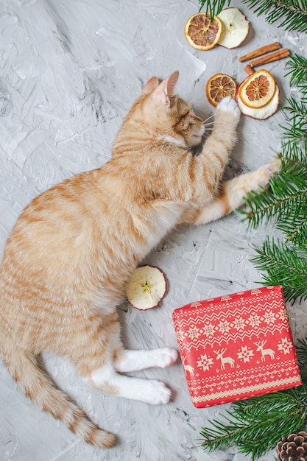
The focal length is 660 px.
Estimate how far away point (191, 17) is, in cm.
101.2
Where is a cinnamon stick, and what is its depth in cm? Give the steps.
Position in the image: (260, 51)
Endpoints: (238, 60), (279, 44)
Size in pixels = √((279 − 238)² + (60 − 44)²) = 44 px
True size ≈ 6.6 cm
Depth = focal length × true size ÷ size in pixels = 660 × 6.6 ÷ 44 = 99.0 cm
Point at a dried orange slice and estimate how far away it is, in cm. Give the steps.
Position in the image: (258, 89)
Endpoints: (244, 104), (270, 74)
Size in pixels = √((270 − 244)² + (104 − 74)²) = 40 px
True size ≈ 5.9 cm
Depth = focal length × true size ÷ size in pixels = 660 × 5.9 ÷ 40 = 97.4 cm
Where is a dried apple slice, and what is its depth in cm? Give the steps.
Position in the image: (146, 287)
Endpoints: (136, 308), (155, 267)
Size in pixels = √((155 − 136)² + (308 − 267)²) = 45 px
True size ≈ 6.9 cm
Depth = focal length × true size ÷ size in pixels = 660 × 6.9 ÷ 45 = 101.2 cm
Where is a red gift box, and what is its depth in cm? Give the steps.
Position in the image: (236, 347)
Endpoints: (182, 360), (289, 332)
Size in pixels = √((289 − 182)² + (360 − 332)²) = 111 px
True size ≈ 15.0 cm
Depth = focal length × true size ÷ size in pixels = 660 × 15.0 ÷ 111 = 89.2 cm
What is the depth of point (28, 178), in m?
1.06
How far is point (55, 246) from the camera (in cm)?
94.7
